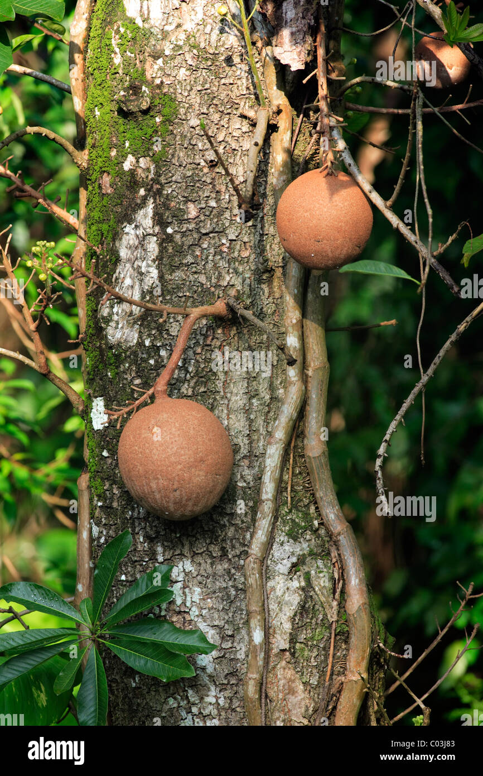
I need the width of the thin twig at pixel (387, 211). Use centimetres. 1.3 cm
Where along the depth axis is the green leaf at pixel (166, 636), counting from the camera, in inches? 63.5 in
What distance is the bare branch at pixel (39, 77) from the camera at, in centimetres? 193.9 cm
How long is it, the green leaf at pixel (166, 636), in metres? 0.169 m
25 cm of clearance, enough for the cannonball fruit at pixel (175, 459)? Yes
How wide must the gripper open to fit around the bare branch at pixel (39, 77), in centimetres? 1.5 cm
